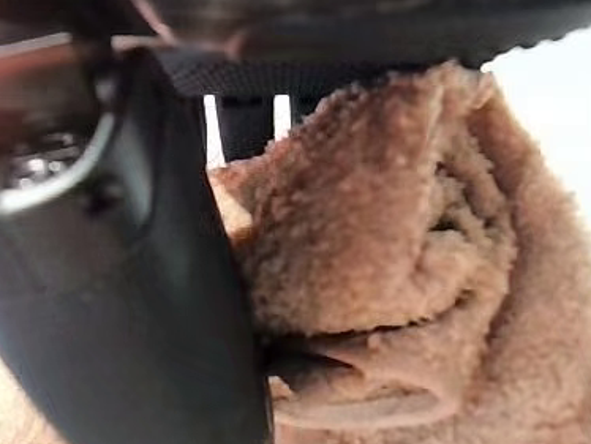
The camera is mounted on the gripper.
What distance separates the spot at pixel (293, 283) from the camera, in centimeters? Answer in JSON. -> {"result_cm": 7.8}
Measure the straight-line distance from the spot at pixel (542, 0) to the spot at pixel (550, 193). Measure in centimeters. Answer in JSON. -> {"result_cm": 4.9}
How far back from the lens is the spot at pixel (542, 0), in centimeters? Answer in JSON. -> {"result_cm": 5.3}
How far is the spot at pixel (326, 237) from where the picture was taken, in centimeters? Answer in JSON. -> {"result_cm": 7.6}
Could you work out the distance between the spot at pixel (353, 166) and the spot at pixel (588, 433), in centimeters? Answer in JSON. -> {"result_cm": 7.6}
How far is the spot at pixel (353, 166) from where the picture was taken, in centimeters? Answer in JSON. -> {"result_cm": 7.5}
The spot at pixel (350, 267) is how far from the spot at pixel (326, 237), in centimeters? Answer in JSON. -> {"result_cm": 0.6}
